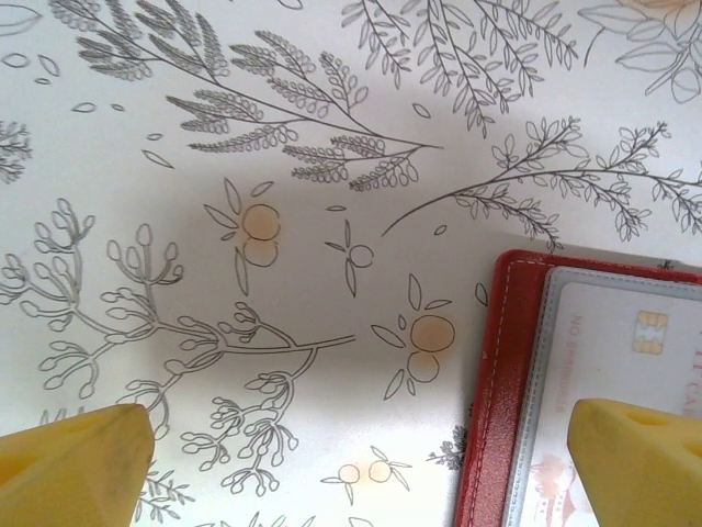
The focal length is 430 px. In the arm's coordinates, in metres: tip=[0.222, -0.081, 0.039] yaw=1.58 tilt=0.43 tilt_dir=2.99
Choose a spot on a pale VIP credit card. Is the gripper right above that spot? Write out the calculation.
Pale VIP credit card: at (627, 346)
Spot straight below the gripper: (354, 380)
Error right in the picture ≈ 0.077 m
Error up in the picture ≈ 0.009 m
Picture right, in the arm's axes = (cos(yaw), sin(yaw)) = (cos(1.58), sin(1.58)) = (-0.009, 1.000)
Picture up, in the arm's axes = (-sin(yaw), cos(yaw)) = (-1.000, -0.009)
Move = error right × picture right + error up × picture up = 0.077 × (-0.009, 1.000) + 0.009 × (-1.000, -0.009) = (-0.010, 0.077) m
New position = tip + move = (0.222, -0.081) + (-0.010, 0.077) = (0.212, -0.004) m
Length of the move = √((-0.010)² + 0.077²) = 0.078 m
Lined up (within 0.02 m)? 0.078 ≥ 0.02, so no
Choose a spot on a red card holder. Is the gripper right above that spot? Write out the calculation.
Red card holder: at (520, 269)
Spot straight below the gripper: (354, 380)
Error right in the picture ≈ 0.047 m
Error up in the picture ≈ 0.032 m
Picture right, in the arm's axes = (cos(yaw), sin(yaw)) = (cos(1.58), sin(1.58)) = (-0.009, 1.000)
Picture up, in the arm's axes = (-sin(yaw), cos(yaw)) = (-1.000, -0.009)
Move = error right × picture right + error up × picture up = 0.047 × (-0.009, 1.000) + 0.032 × (-1.000, -0.009) = (-0.032, 0.047) m
New position = tip + move = (0.222, -0.081) + (-0.032, 0.047) = (0.190, -0.034) m
Length of the move = √((-0.032)² + 0.047²) = 0.057 m
Lined up (within 0.02 m)? 0.057 ≥ 0.02, so no
